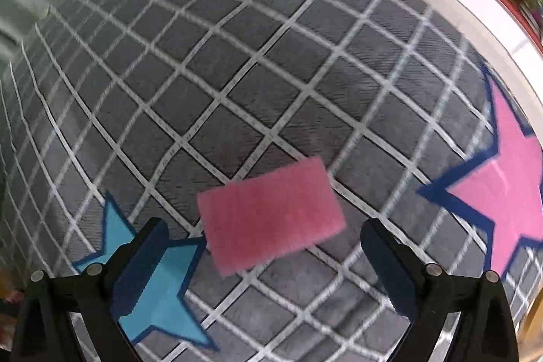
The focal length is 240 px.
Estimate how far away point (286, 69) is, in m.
0.153
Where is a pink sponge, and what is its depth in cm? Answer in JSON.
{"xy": [271, 215], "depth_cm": 11.5}
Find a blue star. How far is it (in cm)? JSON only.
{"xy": [145, 274], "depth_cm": 7.8}
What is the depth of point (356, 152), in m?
0.140
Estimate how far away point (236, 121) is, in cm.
14.9
